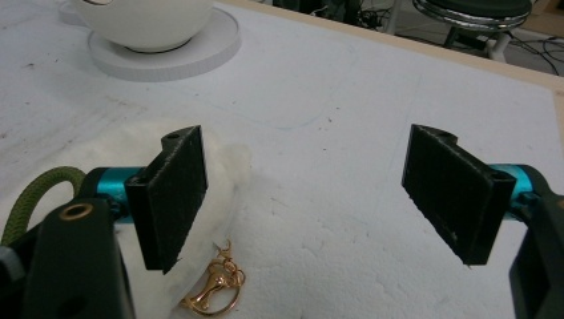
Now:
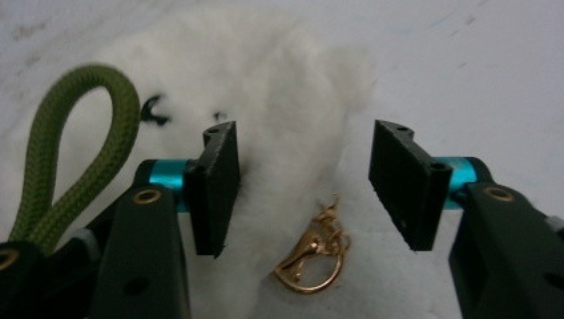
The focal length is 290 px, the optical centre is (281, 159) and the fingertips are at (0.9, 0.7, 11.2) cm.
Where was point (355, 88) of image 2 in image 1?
[238, 170]
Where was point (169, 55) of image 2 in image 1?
[113, 155]
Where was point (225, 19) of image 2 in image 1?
[156, 129]
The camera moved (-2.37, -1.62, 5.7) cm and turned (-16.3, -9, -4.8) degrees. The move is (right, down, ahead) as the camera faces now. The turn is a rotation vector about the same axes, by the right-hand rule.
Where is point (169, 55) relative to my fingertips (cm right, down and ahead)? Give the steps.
Same point in image 1: (113, 155)
Lens distortion: small
Without the rotation = (113, 155) rotated by (16.3, 9, 4.8) degrees = (167, 61)
Shift in y = 61 - 55 = 6 px, too small to triangulate
Depth: about 16.7 cm
Right of the camera = (x - centre x) * depth / focal length = (169 - 281) * 16.7 / 290 = -6.4 cm
Down from the camera = (y - centre y) * depth / focal length = (55 - 159) * 16.7 / 290 = -6.0 cm
Offset = (right, down, depth) - fingertips = (-6.4, -6.0, 16.7) - (0.9, 0.7, 11.2) = (-7.3, -6.7, 5.5) cm
Between the fingers? no
